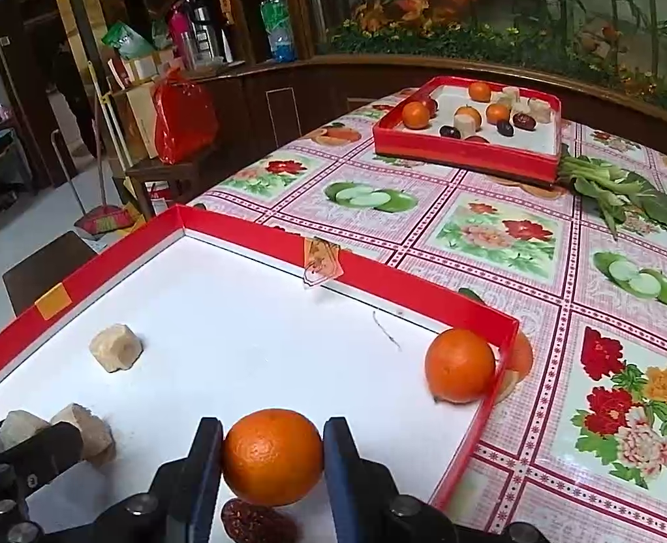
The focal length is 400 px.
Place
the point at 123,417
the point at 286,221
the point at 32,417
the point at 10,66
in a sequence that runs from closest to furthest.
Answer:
the point at 32,417 → the point at 123,417 → the point at 286,221 → the point at 10,66

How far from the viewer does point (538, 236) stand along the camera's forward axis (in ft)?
0.895

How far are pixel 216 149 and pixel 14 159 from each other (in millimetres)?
2692

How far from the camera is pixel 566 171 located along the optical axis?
13.26 inches

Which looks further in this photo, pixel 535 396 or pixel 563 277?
pixel 563 277

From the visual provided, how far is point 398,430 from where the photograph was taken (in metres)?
0.158

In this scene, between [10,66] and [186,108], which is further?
[10,66]

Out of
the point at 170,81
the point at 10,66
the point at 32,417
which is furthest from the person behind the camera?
the point at 10,66

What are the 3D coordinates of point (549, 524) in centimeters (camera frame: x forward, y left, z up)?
(11.9, -9.1, -9.3)

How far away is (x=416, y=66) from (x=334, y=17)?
0.348m

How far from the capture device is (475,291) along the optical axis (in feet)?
0.759

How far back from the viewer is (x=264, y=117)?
52.49 inches

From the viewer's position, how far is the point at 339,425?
0.110 m

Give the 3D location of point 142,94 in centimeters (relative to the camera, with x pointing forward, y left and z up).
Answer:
(117.9, 62.0, 63.4)

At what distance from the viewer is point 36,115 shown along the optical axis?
2.433 meters

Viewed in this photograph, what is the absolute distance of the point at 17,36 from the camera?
2.037 meters

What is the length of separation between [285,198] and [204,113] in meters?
1.129

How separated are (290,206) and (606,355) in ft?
0.836

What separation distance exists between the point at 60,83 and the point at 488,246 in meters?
3.902

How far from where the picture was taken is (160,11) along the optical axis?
1513mm

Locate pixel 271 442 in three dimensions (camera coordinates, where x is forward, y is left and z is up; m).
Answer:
(0.101, 0.016, -0.046)

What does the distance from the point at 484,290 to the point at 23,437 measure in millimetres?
245

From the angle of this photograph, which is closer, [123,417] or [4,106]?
[123,417]
